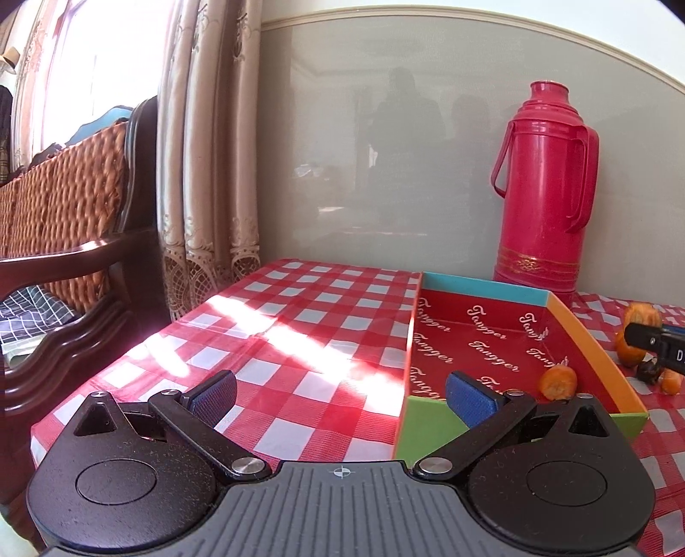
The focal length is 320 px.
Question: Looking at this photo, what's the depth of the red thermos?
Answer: 374 millimeters

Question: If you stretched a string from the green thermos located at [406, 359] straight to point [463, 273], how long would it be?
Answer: This photo doesn't show any green thermos.

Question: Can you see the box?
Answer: yep

